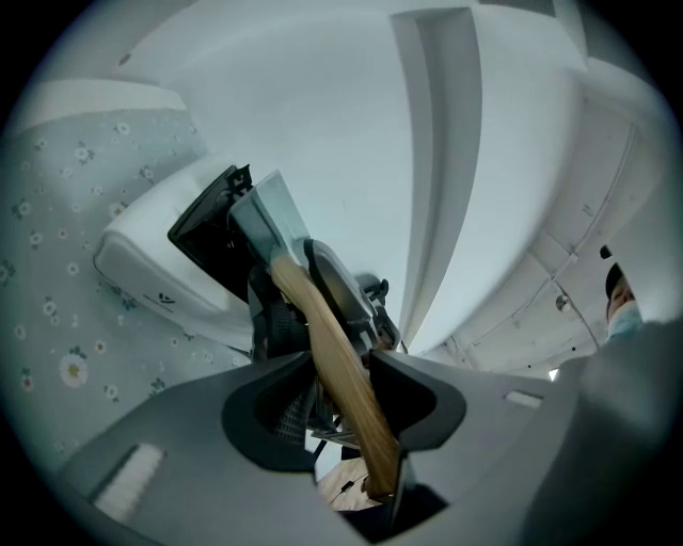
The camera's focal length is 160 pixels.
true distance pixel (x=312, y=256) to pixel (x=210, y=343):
6.6 inches
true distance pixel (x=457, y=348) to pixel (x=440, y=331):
75.8 inches
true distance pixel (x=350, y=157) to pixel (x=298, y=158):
5.9 inches
